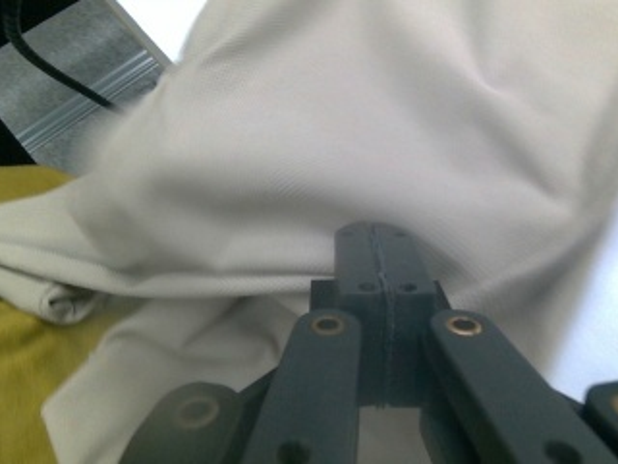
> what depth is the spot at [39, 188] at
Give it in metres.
The camera is 0.274 metres from the spot at [39, 188].
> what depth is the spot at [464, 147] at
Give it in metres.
The camera is 0.127 metres from the spot at [464, 147].
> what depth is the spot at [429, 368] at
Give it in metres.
The camera is 0.075 metres from the spot at [429, 368].
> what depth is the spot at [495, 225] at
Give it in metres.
The camera is 0.110 metres from the spot at [495, 225].
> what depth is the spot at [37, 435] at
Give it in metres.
The camera is 0.166 metres from the spot at [37, 435].
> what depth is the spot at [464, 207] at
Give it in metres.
The camera is 0.113 metres from the spot at [464, 207].
